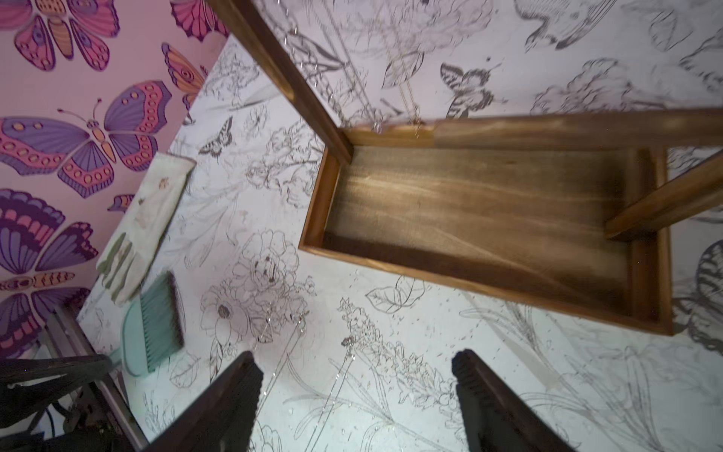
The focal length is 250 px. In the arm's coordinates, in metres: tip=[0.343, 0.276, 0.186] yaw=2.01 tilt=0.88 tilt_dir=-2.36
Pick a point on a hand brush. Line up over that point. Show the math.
Hand brush: at (152, 325)
Where the gripper would land: (425, 338)
Error right in the picture ≈ -0.402 m
Error up in the picture ≈ 0.005 m
Picture right, in the arm's axes = (cos(yaw), sin(yaw)) = (cos(2.01), sin(2.01)) = (-0.425, 0.905)
Picture up, in the arm's axes = (-sin(yaw), cos(yaw)) = (-0.905, -0.425)
Move = error right * picture right + error up * picture up = -0.402 * (-0.425, 0.905) + 0.005 * (-0.905, -0.425) = (0.166, -0.366) m
New position = tip + move = (0.343, 0.276) + (0.166, -0.366) = (0.509, -0.090) m
Distance to move = sqrt(0.166^2 + (-0.366)^2) = 0.402 m
Lined up to begin with (within 0.02 m)? 0.402 >= 0.02, so no
